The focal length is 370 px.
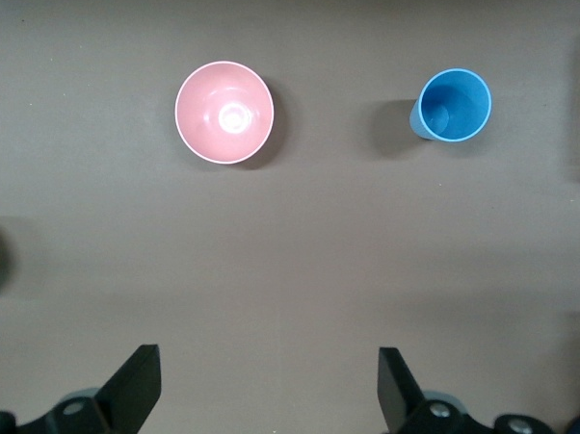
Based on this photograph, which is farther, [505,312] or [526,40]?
[505,312]

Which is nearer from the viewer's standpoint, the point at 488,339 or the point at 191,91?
the point at 191,91

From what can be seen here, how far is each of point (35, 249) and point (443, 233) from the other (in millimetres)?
642

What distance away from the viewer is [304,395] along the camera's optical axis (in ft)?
1.947

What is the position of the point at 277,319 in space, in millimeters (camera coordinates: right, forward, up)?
(-19, 582, -161)

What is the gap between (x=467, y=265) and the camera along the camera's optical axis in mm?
546

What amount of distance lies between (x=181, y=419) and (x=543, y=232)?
0.640m

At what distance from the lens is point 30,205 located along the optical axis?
0.597 meters

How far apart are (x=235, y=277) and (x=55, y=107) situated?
0.381m

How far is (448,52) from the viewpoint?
20.29 inches

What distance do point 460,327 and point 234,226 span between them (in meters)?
0.376

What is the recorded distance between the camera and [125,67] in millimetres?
559

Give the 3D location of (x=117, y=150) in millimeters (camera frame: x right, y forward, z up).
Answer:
(-265, 575, 102)

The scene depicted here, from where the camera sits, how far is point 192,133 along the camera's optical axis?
52.5cm

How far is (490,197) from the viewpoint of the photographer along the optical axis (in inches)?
20.97

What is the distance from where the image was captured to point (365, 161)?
0.543m

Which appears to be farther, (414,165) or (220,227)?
(220,227)

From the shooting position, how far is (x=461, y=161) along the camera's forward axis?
1.741ft

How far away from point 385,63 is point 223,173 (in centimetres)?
28.4

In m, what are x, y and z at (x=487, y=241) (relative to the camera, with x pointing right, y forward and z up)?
(0.291, 0.540, -0.035)

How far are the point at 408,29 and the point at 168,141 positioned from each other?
0.383m
